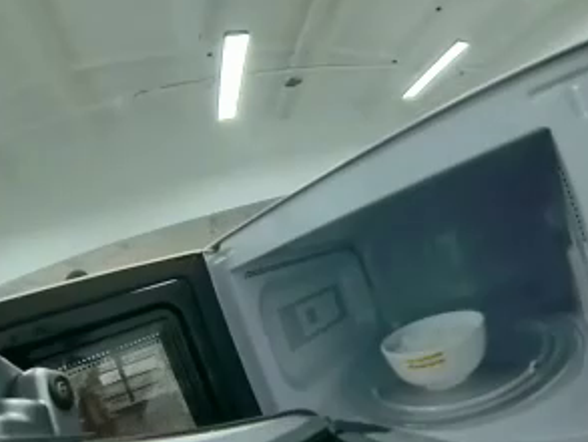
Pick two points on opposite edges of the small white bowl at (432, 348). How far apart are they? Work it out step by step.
True size ≈ 8.3 cm
Opposite edges: (391, 368), (487, 337)
Apparent size = √((487 - 391)² + (368 - 337)²) = 101 px
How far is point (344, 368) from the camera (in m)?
0.38
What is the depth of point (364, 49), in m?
3.33
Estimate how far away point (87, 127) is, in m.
2.98
